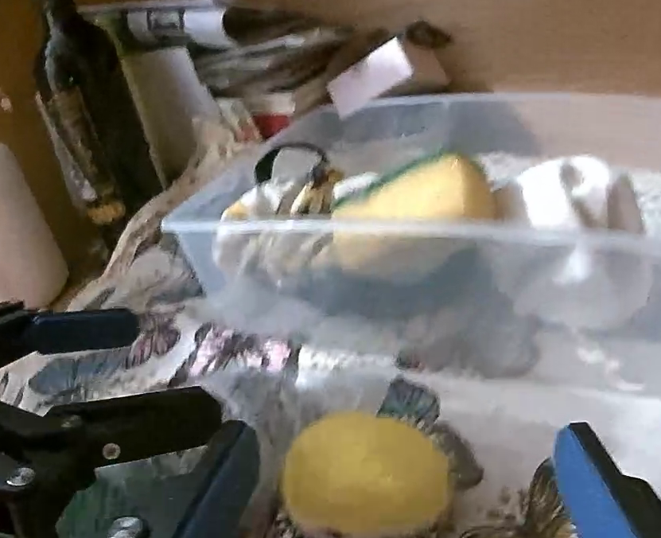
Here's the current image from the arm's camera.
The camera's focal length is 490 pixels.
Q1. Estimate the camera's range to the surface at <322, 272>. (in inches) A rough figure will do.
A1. 8 in

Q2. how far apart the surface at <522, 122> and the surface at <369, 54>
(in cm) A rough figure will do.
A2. 14 cm

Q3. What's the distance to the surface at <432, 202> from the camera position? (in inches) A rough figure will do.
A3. 7 in

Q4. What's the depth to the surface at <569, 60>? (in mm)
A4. 328 mm

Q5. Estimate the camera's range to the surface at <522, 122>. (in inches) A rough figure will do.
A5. 11 in

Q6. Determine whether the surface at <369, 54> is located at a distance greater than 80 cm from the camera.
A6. no

